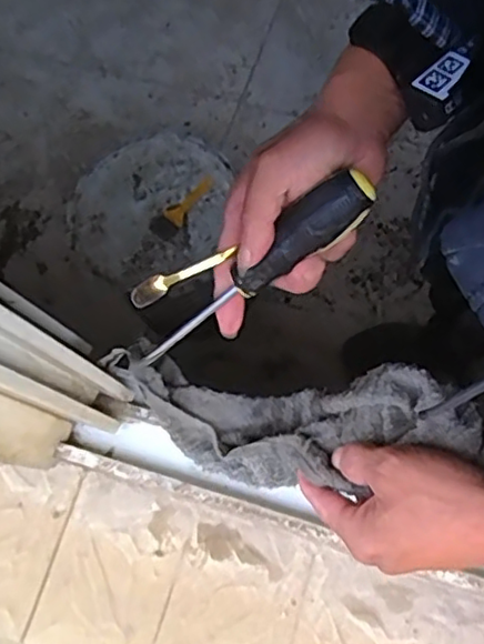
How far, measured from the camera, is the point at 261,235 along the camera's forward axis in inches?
15.46

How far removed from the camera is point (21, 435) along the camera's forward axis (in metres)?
0.490

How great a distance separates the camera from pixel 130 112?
152.8 centimetres

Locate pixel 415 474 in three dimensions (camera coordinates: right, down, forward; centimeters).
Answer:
(10.2, 8.8, 38.6)

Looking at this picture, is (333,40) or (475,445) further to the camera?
(333,40)

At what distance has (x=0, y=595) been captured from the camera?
0.561 meters

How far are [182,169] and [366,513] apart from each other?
849mm

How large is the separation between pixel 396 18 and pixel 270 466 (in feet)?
1.058

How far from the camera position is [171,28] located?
63.57 inches

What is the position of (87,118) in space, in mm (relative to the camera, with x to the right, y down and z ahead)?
(-358, -477, 1544)

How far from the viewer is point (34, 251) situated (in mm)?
1476

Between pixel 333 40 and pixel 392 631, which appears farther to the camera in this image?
pixel 333 40

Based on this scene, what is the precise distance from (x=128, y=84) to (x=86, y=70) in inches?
4.58

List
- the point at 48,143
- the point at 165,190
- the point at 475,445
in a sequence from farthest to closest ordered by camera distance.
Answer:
the point at 48,143, the point at 165,190, the point at 475,445

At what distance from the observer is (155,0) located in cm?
164.4

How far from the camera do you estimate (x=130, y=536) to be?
1.805 feet

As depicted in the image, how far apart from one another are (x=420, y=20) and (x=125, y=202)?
825 millimetres

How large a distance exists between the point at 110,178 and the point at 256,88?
21.77 inches

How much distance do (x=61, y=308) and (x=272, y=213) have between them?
1106 mm

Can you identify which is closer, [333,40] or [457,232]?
[457,232]

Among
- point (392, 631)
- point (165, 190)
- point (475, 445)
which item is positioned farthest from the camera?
point (165, 190)

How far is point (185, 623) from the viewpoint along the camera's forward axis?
0.531 metres

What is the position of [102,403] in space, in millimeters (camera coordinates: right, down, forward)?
(-109, 63, 549)
